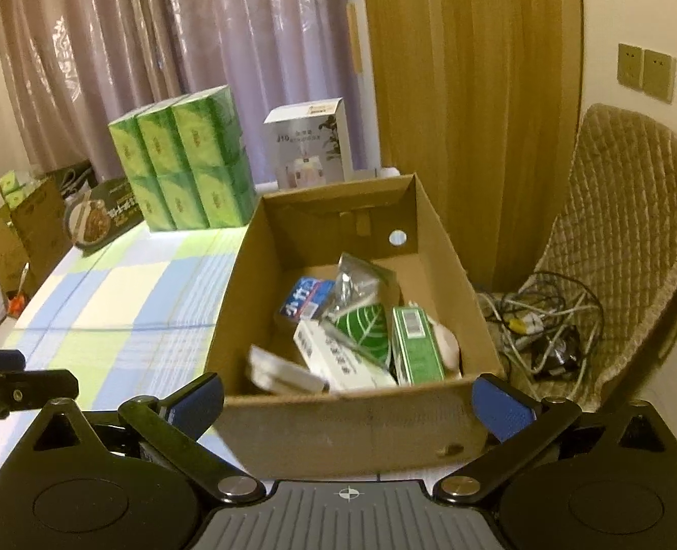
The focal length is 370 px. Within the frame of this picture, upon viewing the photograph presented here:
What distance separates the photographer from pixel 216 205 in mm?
690

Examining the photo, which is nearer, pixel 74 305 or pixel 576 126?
pixel 74 305

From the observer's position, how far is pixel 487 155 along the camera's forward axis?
81.2cm

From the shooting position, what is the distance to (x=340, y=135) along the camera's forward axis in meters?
0.652

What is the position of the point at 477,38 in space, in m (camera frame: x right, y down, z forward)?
(0.288, -0.499, 0.649)

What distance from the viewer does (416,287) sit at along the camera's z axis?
1.651 ft

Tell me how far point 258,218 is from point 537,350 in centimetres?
61.3

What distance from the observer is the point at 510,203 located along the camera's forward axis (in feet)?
2.920

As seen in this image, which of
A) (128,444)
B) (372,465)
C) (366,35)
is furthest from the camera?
(366,35)

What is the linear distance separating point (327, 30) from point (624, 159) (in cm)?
121.9

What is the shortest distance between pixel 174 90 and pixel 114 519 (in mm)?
1710

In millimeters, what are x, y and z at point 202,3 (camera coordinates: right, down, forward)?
(-581, -1151, 1234)

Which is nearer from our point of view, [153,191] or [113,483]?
[113,483]

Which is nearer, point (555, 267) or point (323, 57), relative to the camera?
point (555, 267)

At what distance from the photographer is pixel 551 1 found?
1.881 feet

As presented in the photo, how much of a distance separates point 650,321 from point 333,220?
547mm

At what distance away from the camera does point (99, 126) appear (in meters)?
1.491

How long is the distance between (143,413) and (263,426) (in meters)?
0.191

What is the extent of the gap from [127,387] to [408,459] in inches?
14.30

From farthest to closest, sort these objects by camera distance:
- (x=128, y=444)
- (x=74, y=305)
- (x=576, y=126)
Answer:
(x=576, y=126)
(x=74, y=305)
(x=128, y=444)

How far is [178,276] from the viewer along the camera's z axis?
61.2 centimetres

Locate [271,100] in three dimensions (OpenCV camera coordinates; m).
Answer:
(-0.285, -0.742, 1.484)

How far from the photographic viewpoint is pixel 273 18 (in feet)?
4.211
